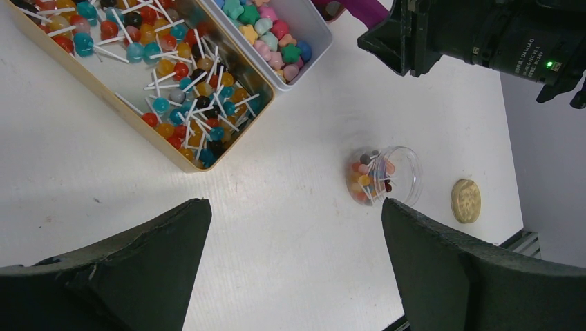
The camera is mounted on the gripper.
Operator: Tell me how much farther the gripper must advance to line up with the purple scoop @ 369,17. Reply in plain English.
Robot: The approach depth from the fingertips to the purple scoop @ 369,17 is about 26.6 cm.
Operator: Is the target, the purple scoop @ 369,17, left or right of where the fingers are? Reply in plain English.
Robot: Horizontally, the purple scoop @ 369,17 is offset from the gripper to the right.
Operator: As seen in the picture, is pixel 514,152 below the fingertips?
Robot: No.
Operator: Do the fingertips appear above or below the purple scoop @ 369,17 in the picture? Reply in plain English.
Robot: In the picture, the fingertips are below the purple scoop @ 369,17.
